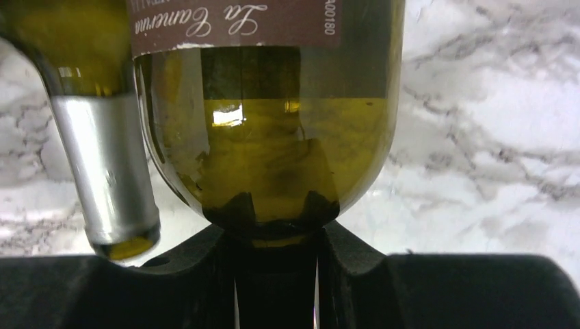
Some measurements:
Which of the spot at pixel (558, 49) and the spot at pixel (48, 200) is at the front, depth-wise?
Comparing the spot at pixel (558, 49) and the spot at pixel (48, 200), the smaller distance from the camera belongs to the spot at pixel (558, 49).
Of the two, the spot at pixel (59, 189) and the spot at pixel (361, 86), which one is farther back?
Of the pair the spot at pixel (59, 189) and the spot at pixel (361, 86), the one farther out is the spot at pixel (59, 189).
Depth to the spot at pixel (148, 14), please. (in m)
The camera is separated from the spot at pixel (148, 14) by 0.070m.
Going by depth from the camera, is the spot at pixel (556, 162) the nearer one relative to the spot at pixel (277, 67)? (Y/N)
N
